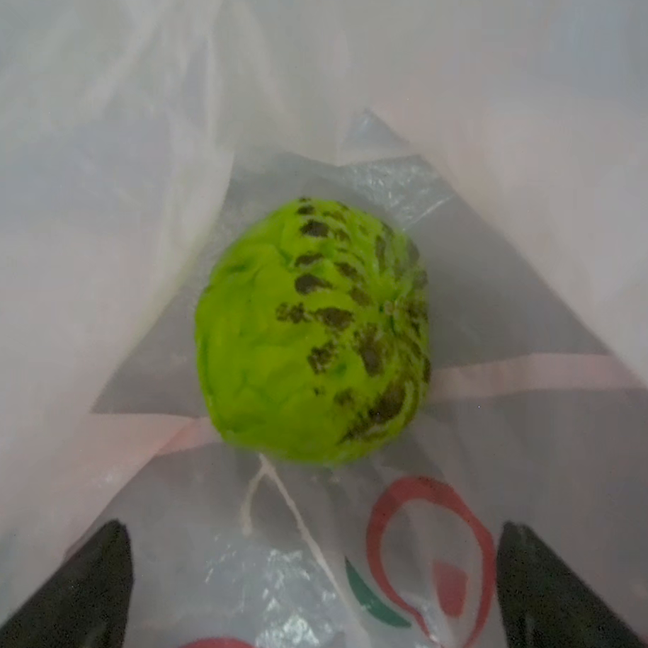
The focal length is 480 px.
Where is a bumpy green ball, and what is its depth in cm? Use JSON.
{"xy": [312, 330], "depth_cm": 12.5}
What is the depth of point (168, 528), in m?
0.173
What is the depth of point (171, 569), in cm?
16.8
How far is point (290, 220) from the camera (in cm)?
14.3
